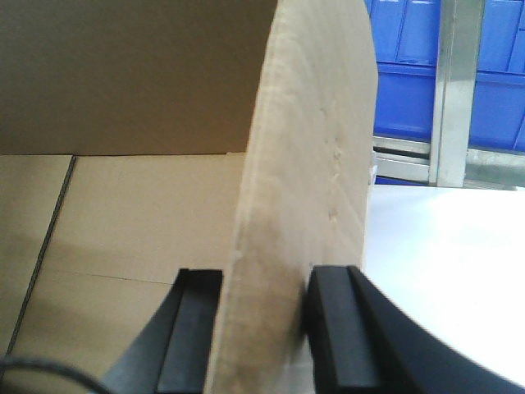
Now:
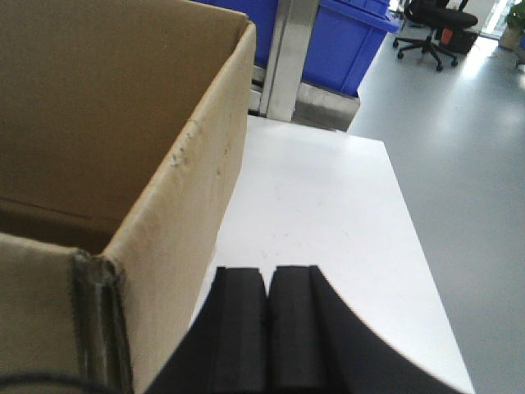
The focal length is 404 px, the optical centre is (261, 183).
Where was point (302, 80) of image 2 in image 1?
[469, 146]
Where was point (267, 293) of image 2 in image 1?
on the gripper
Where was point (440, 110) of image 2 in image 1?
out of view
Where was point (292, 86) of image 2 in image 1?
[460, 154]
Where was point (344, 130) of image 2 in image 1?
[524, 184]
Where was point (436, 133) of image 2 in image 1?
out of view
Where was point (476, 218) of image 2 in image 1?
out of view
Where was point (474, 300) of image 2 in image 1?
out of view
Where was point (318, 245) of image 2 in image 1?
[510, 309]
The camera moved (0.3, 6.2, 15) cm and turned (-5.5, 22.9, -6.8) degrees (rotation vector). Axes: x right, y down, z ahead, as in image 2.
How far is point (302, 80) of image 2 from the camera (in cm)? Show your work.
Match in image 1: (469, 146)
Lens distortion: small
Without the rotation = (469, 146) rotated by (5.5, -22.9, 6.8) degrees = (298, 126)
Shift in y = 126 − 80 = 46 px
Pixels from centre = 126 − 183 = -57 px
Depth = (focal length × move down − pixels from centre × move ahead) / shift = (404 × 6.2 − (-57) × 15) / 46 = (2504.8 − (-855)) / 46 = 3359.8 / 46 = 73.0 cm
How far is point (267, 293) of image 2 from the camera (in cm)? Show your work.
Match in image 1: it moves with the camera, so can't triangulate
Depth by eye ≈ 9.8 cm
